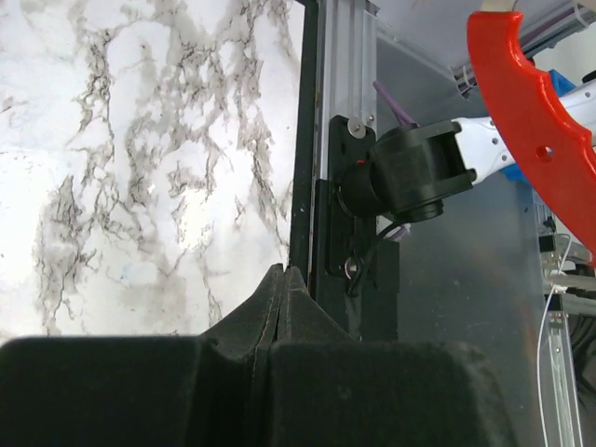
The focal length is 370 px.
1. Which is farther away in this picture, the point at 218,254 or the point at 453,61?
the point at 453,61
2. Which is farther away in this picture, the point at 411,63 or the point at 268,267?
the point at 411,63
3. Which is farther away in this picture, the point at 272,58 or the point at 217,219?
the point at 272,58
4. Estimate the true distance between the point at 218,254 and the point at 217,219.
3.4 cm
5. The point at 450,178 to the point at 272,58, how far?
24.8 cm
6. Camera distance of the point at 450,178?
32.3 cm
7. How far off is the point at 268,267 from the point at 411,63?
41.6 cm
